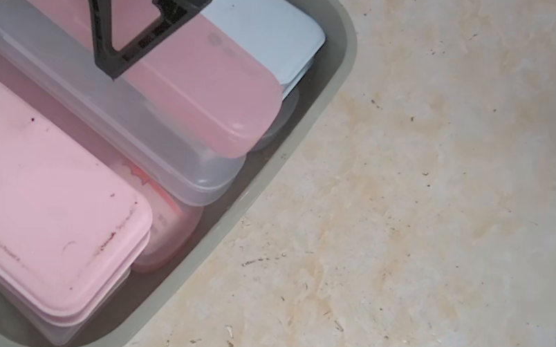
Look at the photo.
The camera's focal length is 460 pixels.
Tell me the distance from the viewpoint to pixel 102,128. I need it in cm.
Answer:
Pixel 102,128 sits about 32.6 cm away.
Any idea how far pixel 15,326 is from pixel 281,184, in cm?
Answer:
Roughly 21.5 cm.
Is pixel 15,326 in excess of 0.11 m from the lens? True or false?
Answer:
true
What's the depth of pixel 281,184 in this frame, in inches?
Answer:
Maybe 14.6 in.
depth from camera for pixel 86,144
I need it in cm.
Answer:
Estimated at 32.4 cm.
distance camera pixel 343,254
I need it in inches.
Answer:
Maybe 14.3 in.
